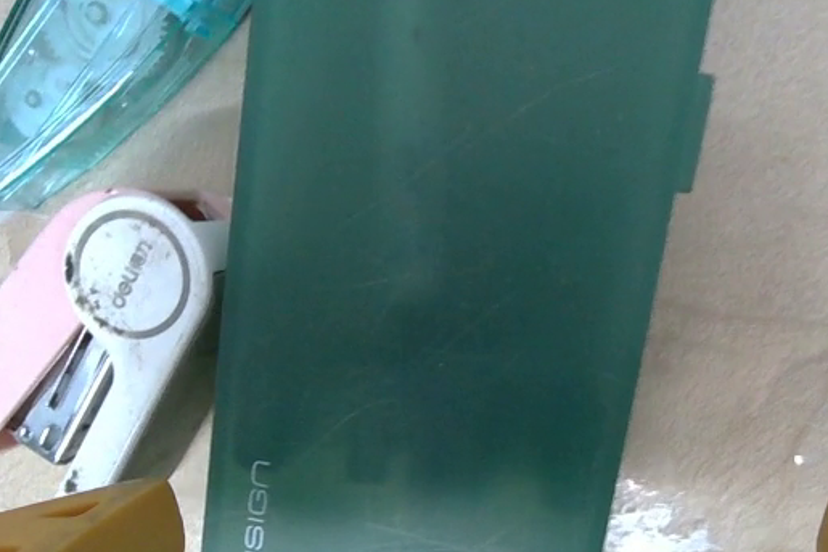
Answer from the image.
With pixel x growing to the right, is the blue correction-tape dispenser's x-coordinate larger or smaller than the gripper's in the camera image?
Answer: smaller
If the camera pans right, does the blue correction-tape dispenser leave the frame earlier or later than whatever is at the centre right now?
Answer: earlier
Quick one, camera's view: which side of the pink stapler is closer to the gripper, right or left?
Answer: right
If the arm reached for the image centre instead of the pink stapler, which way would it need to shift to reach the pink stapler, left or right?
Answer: left
